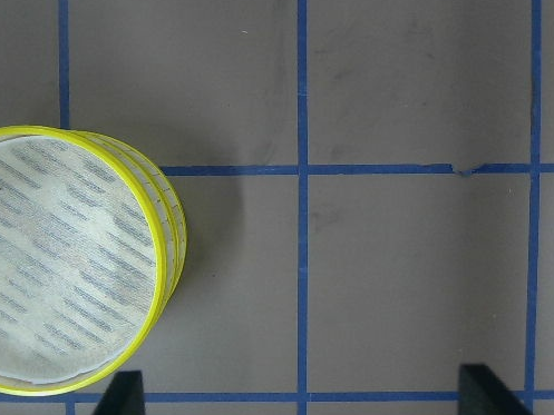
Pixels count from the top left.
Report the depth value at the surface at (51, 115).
The surface at (51, 115) sits about 516 millimeters away.
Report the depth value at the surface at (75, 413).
The surface at (75, 413) sits about 547 millimeters away.
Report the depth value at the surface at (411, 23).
The surface at (411, 23) sits about 515 millimeters away.
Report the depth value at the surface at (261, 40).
The surface at (261, 40) sits about 513 millimeters away.
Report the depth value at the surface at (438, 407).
The surface at (438, 407) sits about 553 millimeters away.
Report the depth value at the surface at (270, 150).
The surface at (270, 150) sits about 524 millimeters away.
